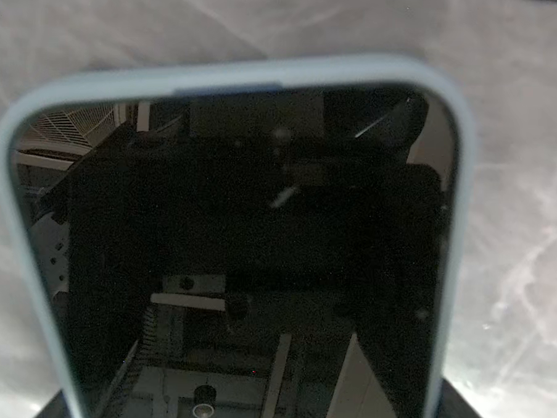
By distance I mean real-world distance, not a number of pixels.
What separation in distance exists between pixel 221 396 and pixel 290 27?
6.7 cm

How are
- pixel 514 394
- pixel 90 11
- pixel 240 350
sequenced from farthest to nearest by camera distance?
pixel 514 394
pixel 240 350
pixel 90 11

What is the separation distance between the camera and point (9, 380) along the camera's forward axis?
0.313 feet

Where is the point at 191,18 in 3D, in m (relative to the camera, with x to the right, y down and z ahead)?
(-0.014, -0.028, 0.063)

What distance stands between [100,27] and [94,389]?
6.1 cm

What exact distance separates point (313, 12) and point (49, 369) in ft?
0.30

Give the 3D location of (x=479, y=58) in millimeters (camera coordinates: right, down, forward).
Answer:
(34, -24, 69)

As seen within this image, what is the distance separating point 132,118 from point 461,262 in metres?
0.07

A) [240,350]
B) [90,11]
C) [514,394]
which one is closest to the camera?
[90,11]

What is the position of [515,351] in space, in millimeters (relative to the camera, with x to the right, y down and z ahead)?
(54, 30, 101)

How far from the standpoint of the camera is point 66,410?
8.4 centimetres

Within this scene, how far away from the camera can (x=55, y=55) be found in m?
0.06

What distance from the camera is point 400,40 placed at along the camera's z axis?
6.7cm

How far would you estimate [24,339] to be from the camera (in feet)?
0.30

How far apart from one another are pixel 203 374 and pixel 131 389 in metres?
0.01

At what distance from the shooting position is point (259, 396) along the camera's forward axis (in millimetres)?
86

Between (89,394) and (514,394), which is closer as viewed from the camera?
(89,394)

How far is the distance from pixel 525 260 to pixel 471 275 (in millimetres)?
11

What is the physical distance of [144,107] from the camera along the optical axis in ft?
0.21

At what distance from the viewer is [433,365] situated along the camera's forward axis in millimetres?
81

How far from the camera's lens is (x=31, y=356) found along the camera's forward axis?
93 mm

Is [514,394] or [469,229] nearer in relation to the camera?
[469,229]

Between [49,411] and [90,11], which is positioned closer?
[90,11]
